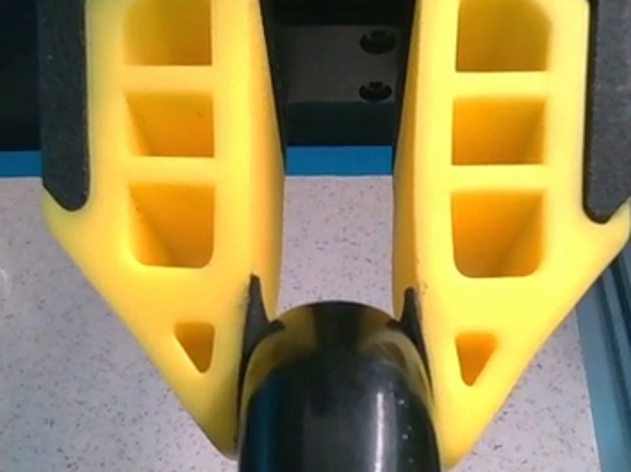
The z-distance from the camera to point (186, 289) is 3.2 in.
Between point (286, 307) and point (68, 91), the one lying at greater depth is point (286, 307).
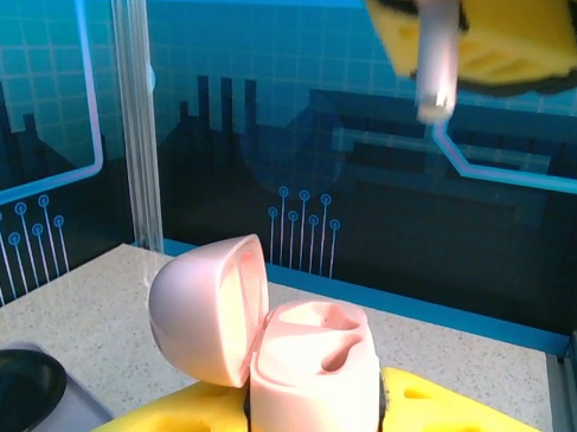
The z-distance from the camera to the open charging case at (311, 412) is 2.4 in.
Between point (57, 317) and point (326, 211), the one lying at greater depth is point (326, 211).
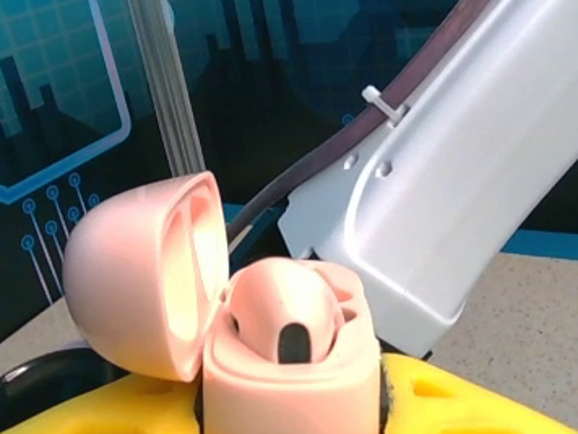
The z-distance from the camera to the pink charging case at (254, 342) is 2.7 in.
Between point (57, 192) and point (541, 264), the one lying at greater depth is point (57, 192).
